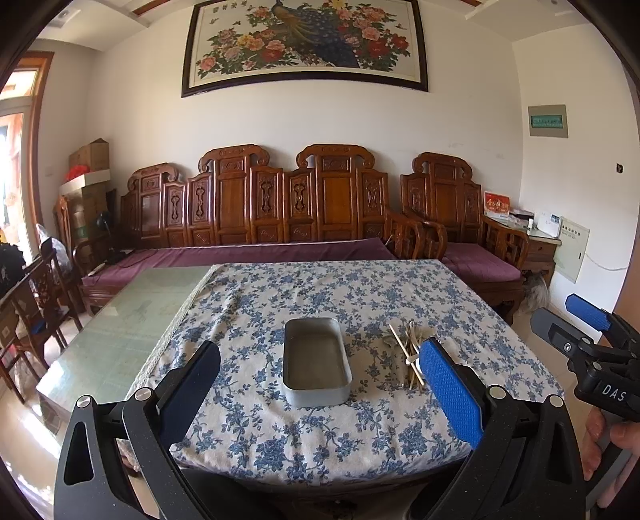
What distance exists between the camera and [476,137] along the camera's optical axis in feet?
4.764

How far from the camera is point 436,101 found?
53.51 inches

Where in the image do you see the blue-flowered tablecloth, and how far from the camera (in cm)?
[328, 444], 32.8 cm

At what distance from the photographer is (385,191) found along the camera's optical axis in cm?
157.3

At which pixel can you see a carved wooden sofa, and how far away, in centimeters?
(280, 224), 159.6 centimeters

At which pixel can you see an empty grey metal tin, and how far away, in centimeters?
[316, 362], 50.4 centimeters

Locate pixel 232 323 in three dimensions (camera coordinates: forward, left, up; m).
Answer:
(0.629, 0.237, -0.138)

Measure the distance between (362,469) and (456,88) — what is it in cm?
225.5

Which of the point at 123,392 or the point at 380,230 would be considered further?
the point at 380,230

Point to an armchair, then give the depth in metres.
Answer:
(460, 228), 1.613 metres

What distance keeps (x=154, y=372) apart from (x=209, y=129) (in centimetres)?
164.7

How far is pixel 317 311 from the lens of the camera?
2.255ft

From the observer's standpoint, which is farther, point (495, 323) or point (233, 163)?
point (233, 163)

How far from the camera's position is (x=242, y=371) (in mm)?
474

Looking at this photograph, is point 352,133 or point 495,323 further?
point 352,133

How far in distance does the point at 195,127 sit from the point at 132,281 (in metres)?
1.237

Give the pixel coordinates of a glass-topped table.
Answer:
[120,320]

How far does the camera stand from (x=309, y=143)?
1.510m

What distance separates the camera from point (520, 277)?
3.661ft

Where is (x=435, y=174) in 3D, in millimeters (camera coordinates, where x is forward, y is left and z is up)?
(1540, -841, 710)

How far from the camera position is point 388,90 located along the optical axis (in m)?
1.343

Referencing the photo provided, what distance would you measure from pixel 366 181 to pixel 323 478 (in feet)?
5.270
